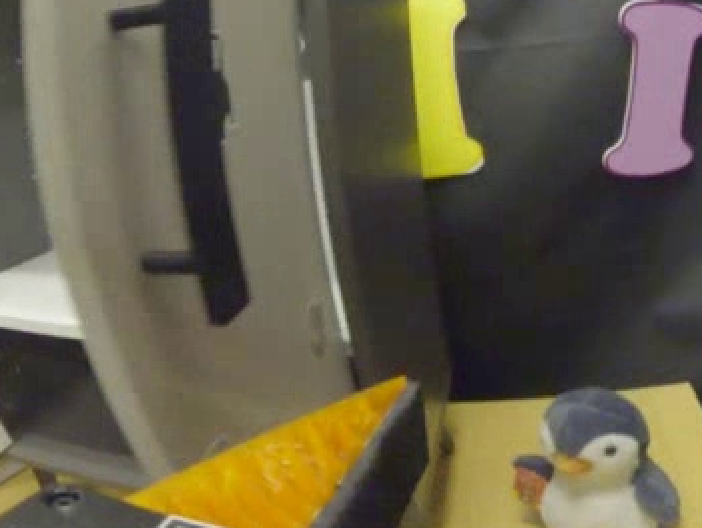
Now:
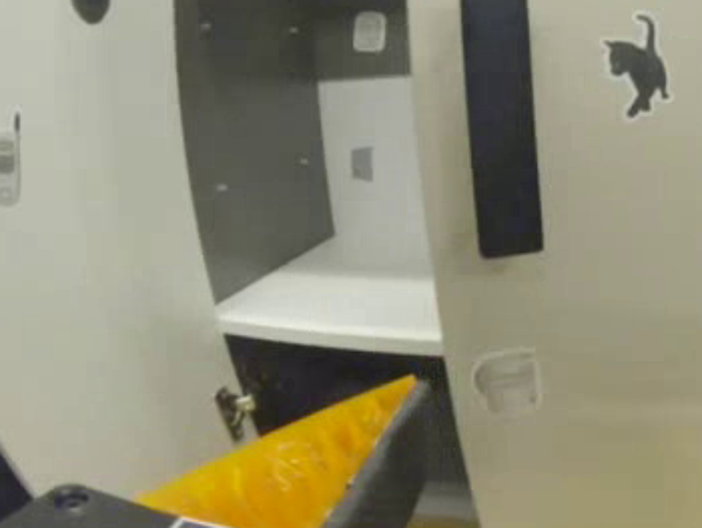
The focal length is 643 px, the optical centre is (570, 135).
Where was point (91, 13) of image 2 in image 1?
out of view
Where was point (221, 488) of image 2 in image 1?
on the gripper
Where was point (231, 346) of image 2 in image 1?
out of view
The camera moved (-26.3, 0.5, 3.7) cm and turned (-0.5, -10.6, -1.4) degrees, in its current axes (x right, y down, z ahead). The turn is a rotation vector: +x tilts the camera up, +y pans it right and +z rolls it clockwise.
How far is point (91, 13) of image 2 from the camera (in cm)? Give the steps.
Match in image 1: out of view, so can't triangulate
Estimated depth ~ 33.2 cm
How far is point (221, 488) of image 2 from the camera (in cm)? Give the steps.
Match in image 1: it moves with the camera, so can't triangulate
Estimated depth ~ 8.5 cm
